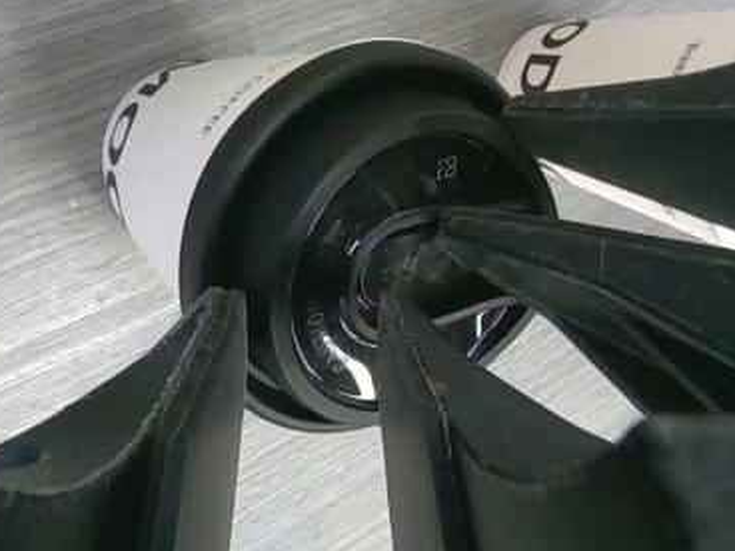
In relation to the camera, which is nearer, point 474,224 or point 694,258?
point 694,258

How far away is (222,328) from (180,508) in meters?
0.04

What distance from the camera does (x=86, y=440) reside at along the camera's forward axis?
78 millimetres

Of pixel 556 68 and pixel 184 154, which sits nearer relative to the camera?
pixel 184 154

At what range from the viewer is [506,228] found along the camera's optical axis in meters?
0.14

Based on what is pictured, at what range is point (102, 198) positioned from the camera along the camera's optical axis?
247 millimetres

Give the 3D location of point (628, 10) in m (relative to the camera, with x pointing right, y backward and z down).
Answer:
(0.121, -0.359, -0.123)

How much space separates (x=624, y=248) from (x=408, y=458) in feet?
0.18

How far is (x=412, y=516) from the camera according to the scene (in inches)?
3.76

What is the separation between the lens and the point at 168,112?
7.32 inches

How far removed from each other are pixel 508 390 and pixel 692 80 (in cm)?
7.3

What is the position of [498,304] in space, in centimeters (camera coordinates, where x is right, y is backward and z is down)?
(2.9, -17.9, 0.6)

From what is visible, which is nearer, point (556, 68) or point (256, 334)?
point (256, 334)

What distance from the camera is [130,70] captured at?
0.24m

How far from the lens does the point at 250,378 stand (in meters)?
0.17

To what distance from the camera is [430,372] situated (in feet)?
0.33

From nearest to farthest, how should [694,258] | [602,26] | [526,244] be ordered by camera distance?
[694,258], [526,244], [602,26]

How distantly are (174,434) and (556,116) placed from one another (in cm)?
10.4

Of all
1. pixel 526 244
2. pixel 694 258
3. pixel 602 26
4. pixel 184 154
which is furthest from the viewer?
pixel 602 26

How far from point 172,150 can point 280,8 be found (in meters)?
0.11

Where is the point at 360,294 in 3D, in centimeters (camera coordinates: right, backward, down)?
(-0.2, -15.6, 0.4)

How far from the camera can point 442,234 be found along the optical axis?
6.11 inches
